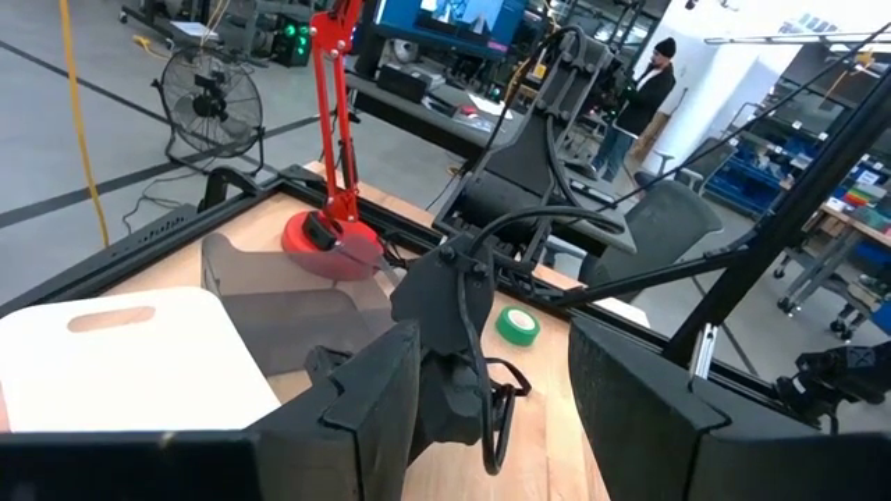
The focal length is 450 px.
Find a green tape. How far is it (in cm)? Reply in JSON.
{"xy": [518, 327], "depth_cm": 64.5}
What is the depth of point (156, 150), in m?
2.473
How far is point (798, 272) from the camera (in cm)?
451.1
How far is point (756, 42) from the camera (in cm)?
409.8
